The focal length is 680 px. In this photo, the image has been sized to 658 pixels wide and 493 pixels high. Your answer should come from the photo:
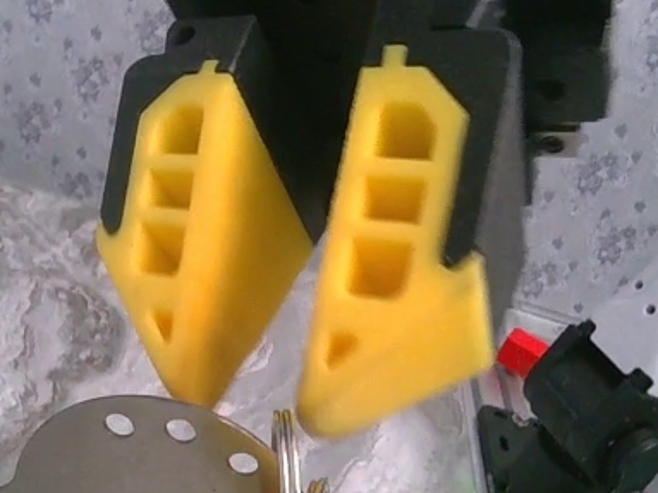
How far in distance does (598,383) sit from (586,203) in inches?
13.60

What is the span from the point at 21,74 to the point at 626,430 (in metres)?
0.646

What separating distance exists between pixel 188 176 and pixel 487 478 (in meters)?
0.440

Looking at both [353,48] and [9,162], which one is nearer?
[353,48]

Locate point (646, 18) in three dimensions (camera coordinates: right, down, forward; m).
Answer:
(0.284, -0.204, 0.641)

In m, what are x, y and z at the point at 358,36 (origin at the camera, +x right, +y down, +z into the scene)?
(0.006, -0.043, 0.143)

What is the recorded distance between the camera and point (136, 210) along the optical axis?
12.9 cm

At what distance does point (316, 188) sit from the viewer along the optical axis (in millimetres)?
174

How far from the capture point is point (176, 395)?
0.391 feet

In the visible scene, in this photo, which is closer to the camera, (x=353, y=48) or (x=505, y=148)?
(x=505, y=148)

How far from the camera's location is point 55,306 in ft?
1.703

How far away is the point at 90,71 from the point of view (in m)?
0.692

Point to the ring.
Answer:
(291, 488)

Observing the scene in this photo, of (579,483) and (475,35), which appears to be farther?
(579,483)

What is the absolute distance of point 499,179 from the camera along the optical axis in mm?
113

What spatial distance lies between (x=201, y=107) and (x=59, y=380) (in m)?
0.381

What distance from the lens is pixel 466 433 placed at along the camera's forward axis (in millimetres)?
545

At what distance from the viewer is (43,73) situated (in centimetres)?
69.4
